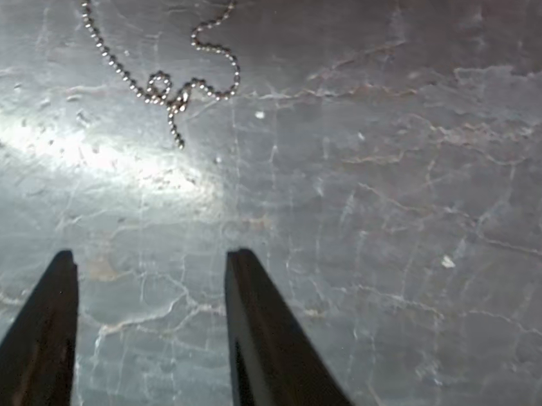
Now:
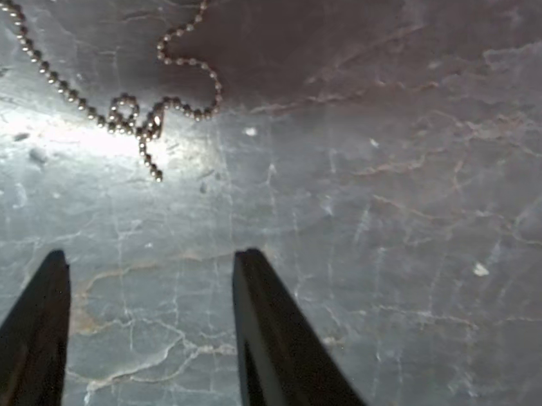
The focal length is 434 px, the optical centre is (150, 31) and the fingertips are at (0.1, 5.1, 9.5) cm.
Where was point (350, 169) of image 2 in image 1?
[340, 157]
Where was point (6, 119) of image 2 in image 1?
[64, 82]
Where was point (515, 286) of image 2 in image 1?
[477, 280]
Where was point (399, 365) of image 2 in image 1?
[373, 344]
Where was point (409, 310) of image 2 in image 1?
[384, 292]
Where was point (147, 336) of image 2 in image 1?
[156, 288]
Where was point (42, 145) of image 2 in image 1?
[89, 107]
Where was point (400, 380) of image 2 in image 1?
[373, 360]
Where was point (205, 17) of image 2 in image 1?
[231, 15]
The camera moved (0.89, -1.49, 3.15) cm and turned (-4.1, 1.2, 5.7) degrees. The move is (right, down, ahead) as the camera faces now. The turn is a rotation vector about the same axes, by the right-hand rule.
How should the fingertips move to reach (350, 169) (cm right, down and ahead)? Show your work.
In image 1: (340, 157)
Lens distortion: small
With the camera's turn undone = (340, 157) rotated by (4.1, -1.2, -5.7) degrees = (336, 105)
Shift in y = 105 - 169 = -64 px
Pixels from centre = 105 - 31 = 74 px
Depth = (focal length * move down - pixels from centre * move ahead) / shift = (434 * (-1.49) - 74 * 3.15) / (-64) = (-646.66 - 233.1) / (-64) = -879.76 / (-64) = 13.7 cm
Right of the camera ≈ 6.4 cm
Down from the camera ≈ 4.1 cm
From the fingertips = (right, down, depth) - fingertips = (6.4, 4.1, 13.7) - (0.1, 5.1, 9.5) = (6.3, -1.0, 4.2) cm
Would closing now pinch that exact spot? no
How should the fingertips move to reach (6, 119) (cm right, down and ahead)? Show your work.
In image 1: (64, 82)
Lens distortion: small
With the camera's turn undone = (64, 82) rotated by (4.1, -1.2, -5.7) degrees = (59, 60)
Shift in y = 60 - 119 = -59 px
Pixels from centre = 60 - 31 = 29 px
Depth = (focal length * move down - pixels from centre * move ahead) / shift = (434 * (-1.49) - 29 * 3.15) / (-59) = (-646.66 - 91.35) / (-59) = -738.01 / (-59) = 12.5 cm
Right of the camera = (x - centre x) * depth / focal length = (6 - 150) * 12.5 / 434 = -4.1 cm
Down from the camera = (y - centre y) * depth / focal length = (119 - 31) * 12.5 / 434 = 2.5 cm
From the fingertips = (right, down, depth) - fingertips = (-4.1, 2.5, 12.5) - (0.1, 5.1, 9.5) = (-4.2, -2.6, 3.0) cm
Would closing now pinch that exact spot? no
